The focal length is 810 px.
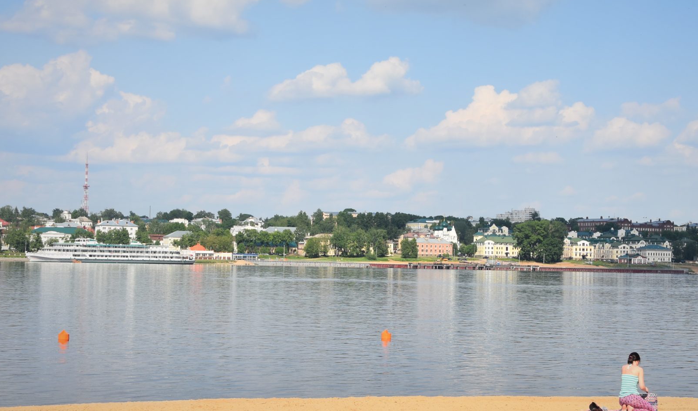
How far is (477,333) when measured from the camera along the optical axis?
39.1 meters

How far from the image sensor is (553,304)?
65081 mm

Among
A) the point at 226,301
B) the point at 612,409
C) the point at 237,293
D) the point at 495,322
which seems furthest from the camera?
the point at 237,293

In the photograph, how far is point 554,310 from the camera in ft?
189

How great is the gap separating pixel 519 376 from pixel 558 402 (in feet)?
21.4

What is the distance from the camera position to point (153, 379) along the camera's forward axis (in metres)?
23.7

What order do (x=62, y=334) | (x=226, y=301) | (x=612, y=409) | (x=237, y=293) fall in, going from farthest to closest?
1. (x=237, y=293)
2. (x=226, y=301)
3. (x=62, y=334)
4. (x=612, y=409)

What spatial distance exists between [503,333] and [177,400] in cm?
2353

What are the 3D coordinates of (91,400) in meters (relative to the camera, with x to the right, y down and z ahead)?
(-6.25, 4.77, 20.08)

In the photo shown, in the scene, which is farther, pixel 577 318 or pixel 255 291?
pixel 255 291

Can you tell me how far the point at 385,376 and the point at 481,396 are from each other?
5.38 metres

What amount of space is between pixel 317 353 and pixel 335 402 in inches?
461

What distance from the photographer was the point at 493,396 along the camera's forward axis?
20.4 metres

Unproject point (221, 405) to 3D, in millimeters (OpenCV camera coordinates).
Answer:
(-2791, 4420, 17992)

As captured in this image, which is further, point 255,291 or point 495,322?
point 255,291

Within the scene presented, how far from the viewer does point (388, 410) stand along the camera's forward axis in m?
17.4

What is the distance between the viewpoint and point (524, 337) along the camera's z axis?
37715 mm

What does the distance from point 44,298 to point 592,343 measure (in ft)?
133

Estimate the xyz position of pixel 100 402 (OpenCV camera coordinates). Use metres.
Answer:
(-5.91, 4.70, 19.62)

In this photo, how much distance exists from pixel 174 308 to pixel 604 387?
35944mm

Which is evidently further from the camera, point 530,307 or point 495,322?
point 530,307

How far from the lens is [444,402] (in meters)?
18.5

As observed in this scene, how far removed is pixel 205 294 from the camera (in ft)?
228
